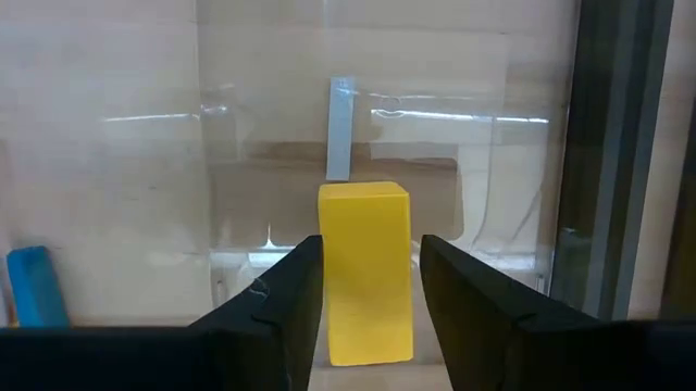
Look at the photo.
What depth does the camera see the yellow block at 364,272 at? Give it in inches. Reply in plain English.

The depth of the yellow block at 364,272 is 4.6 in.

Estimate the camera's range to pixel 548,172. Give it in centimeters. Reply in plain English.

The z-distance from the camera to pixel 548,172 is 15.2 cm.

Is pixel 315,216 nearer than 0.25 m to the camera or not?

yes

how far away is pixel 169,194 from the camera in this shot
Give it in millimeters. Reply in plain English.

In camera coordinates, pixel 169,194 has a depth of 145 mm.

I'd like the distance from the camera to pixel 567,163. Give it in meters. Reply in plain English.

The depth of pixel 567,163 is 0.147 m.

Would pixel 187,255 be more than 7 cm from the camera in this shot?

yes

